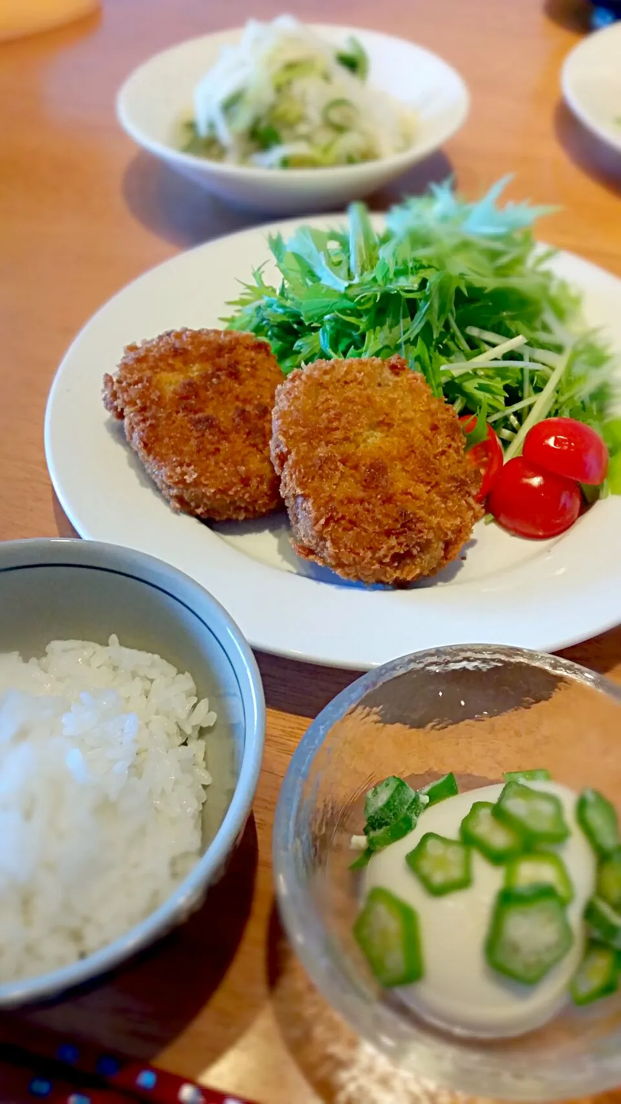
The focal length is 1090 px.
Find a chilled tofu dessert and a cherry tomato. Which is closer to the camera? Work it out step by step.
Chilled tofu dessert: pixel (490, 900), depth ~ 24.4 cm
Cherry tomato: pixel (533, 500), depth ~ 36.2 cm
Depths: 24.4 < 36.2
Answer: chilled tofu dessert
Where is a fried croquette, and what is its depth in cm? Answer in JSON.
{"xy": [371, 469], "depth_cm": 34.7}
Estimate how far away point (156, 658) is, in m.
0.296
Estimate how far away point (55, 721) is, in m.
0.275
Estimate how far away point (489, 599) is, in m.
0.332
